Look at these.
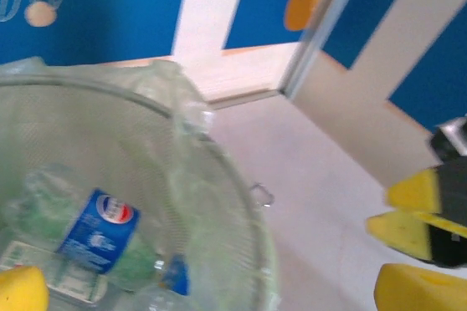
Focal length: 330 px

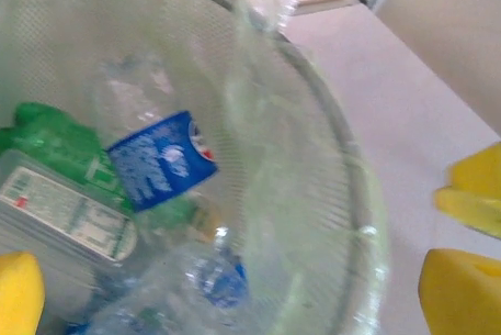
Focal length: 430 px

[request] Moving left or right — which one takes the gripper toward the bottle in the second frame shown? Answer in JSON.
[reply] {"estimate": "left"}
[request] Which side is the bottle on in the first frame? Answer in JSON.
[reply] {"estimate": "left"}
